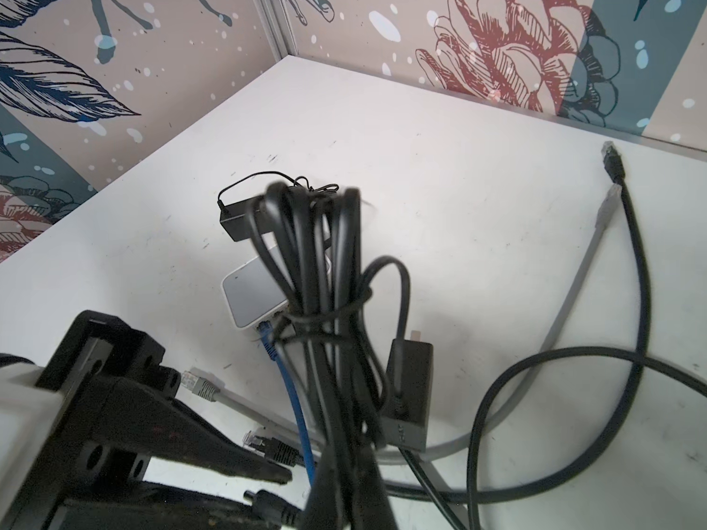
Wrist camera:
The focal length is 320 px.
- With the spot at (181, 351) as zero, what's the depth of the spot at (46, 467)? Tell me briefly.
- Roughly -20.3 cm.
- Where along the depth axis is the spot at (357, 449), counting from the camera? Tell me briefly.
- 8.3 cm or so.
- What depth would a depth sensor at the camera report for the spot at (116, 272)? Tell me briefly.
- Maybe 39.5 cm.
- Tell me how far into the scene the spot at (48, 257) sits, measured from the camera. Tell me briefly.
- Maybe 44.8 cm.
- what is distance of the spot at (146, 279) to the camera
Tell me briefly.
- Somewhere near 37.6 cm.
